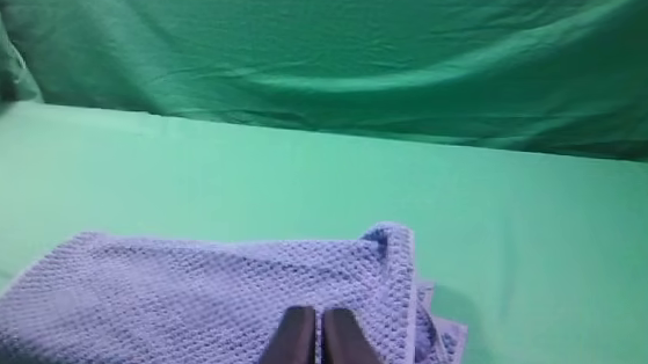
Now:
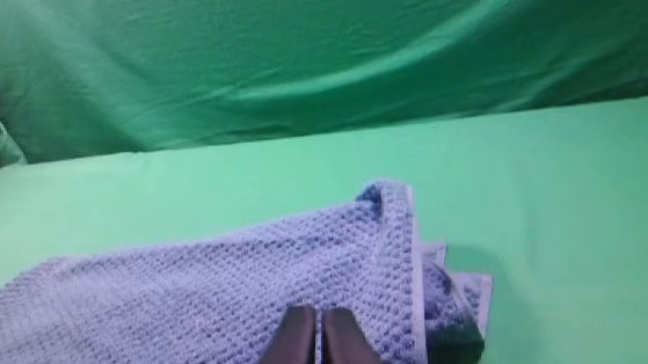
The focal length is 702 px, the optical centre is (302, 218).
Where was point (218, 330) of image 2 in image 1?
[240, 345]
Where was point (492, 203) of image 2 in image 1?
[478, 250]
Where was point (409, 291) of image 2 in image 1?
[403, 345]
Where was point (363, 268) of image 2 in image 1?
[365, 308]
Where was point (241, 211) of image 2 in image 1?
[255, 209]
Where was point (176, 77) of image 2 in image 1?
[202, 49]
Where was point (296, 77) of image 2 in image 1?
[316, 73]
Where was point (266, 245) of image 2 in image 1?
[283, 267]
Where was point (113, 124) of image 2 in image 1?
[132, 79]
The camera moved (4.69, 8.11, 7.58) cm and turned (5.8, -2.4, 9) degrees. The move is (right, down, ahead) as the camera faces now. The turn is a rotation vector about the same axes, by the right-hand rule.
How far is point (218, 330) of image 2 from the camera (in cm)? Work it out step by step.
Match in image 1: (240, 345)
Lens distortion: small
Corrected for the turn = (240, 345) rotated by (-5.8, 2.4, -9) degrees = (295, 425)
Parallax in y = 425 − 330 = 95 px
Pixels from centre = 425 − 218 = 207 px
Depth = (focal length × move down − pixels from centre × move ahead) / parallax = (702 × 8.11 − 207 × 7.58) / 95 = (5693.22 − 1569.06) / 95 = 4124.16 / 95 = 43.4 cm
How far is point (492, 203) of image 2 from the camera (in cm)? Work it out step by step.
Match in image 1: (478, 250)
Lens distortion: small
Corrected for the turn = (478, 250) rotated by (-5.8, 2.4, -9) degrees = (520, 291)
Parallax in y = 291 − 203 = 88 px
Pixels from centre = 291 − 218 = 73 px
Depth = (focal length × move down − pixels from centre × move ahead) / parallax = (702 × 8.11 − 73 × 7.58) / 88 = (5693.22 − 553.34) / 88 = 5139.88 / 88 = 58.4 cm
